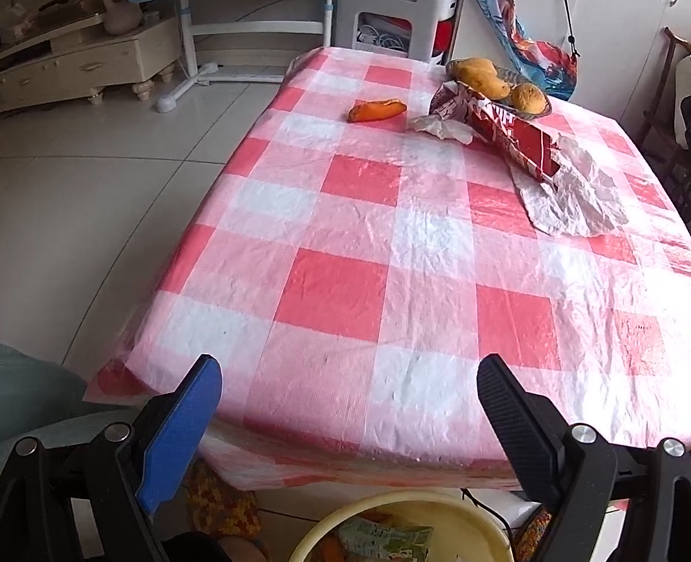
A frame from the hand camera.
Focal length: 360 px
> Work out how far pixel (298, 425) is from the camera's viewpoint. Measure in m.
0.158 m
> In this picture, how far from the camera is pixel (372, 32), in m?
1.025 m
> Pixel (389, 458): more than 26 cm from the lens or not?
no
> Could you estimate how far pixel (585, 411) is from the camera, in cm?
16.4 cm
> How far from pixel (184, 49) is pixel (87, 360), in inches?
49.5 in
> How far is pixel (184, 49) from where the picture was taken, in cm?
114.5 cm
